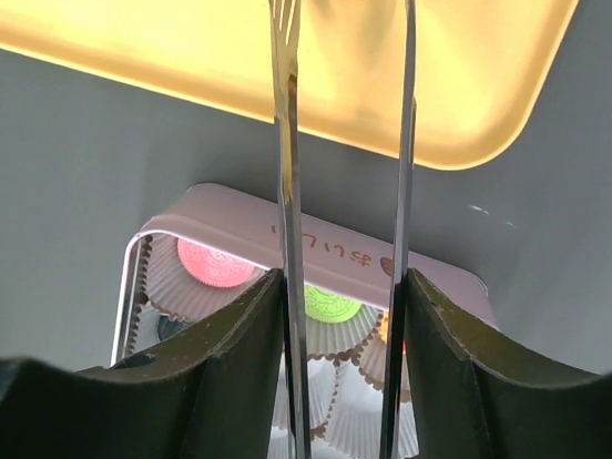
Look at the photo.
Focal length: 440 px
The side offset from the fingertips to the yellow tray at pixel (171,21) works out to 0.081 m left.
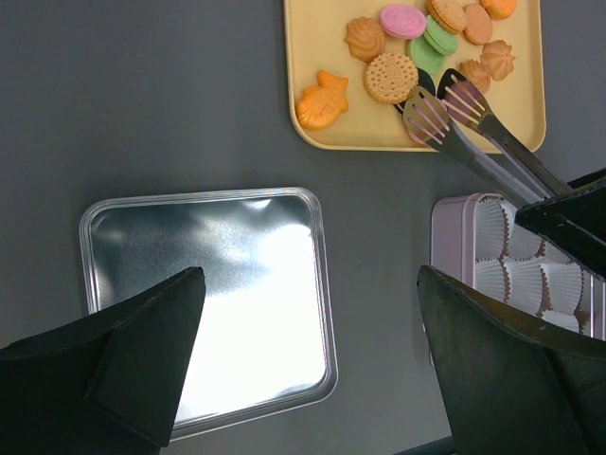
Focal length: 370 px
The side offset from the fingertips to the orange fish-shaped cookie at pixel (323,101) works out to 0.010 m right.
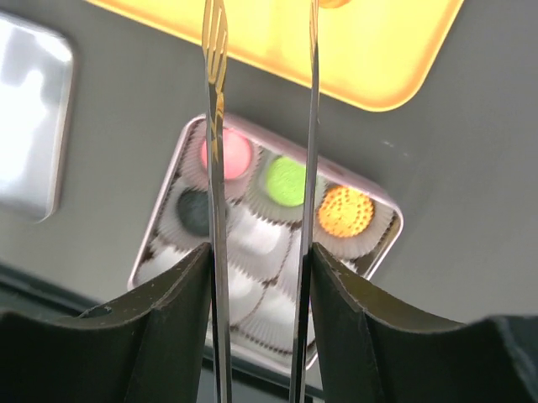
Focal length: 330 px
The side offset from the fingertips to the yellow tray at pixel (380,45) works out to 0.094 m right.
